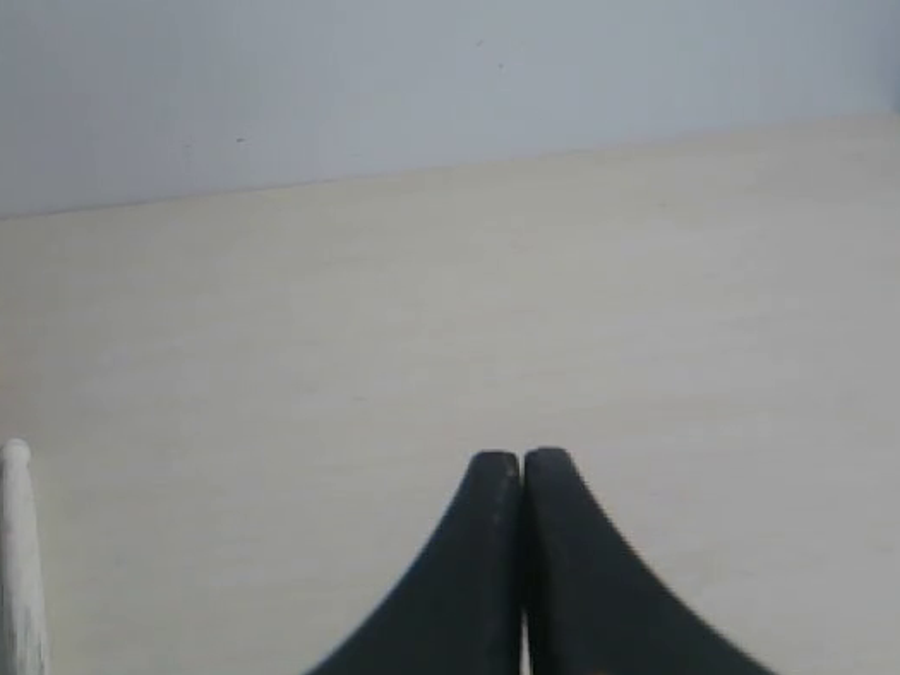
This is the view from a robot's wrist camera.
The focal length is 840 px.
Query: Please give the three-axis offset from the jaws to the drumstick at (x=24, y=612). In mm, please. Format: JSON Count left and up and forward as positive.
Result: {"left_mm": 190, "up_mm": -168, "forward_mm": 171}
